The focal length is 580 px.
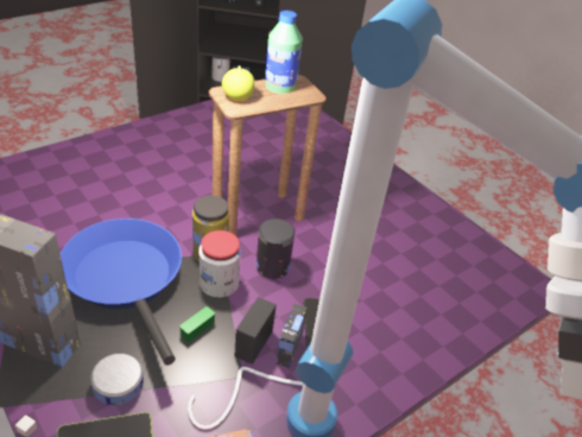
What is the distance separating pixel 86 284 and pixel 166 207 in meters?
0.287

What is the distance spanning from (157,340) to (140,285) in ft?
0.653

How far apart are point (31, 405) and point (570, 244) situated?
0.847m

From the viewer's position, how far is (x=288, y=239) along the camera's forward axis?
1.163 meters

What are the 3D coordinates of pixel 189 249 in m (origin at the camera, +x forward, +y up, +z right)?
(1.266, -0.069, -0.221)

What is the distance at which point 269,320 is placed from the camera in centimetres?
105.6

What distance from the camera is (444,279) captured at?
127.8 centimetres

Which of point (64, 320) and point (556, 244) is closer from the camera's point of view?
point (556, 244)

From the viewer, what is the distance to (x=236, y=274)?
1.154 m

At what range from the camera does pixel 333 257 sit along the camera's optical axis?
71.4 cm

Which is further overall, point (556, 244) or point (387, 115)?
point (556, 244)

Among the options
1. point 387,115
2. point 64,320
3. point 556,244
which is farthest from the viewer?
point 64,320

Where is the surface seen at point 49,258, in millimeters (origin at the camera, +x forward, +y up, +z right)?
(878, -60, -367)

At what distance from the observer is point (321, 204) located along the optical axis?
142.9 centimetres

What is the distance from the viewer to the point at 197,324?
3.539ft

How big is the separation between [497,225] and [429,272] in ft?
4.729

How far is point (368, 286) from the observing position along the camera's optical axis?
1238mm
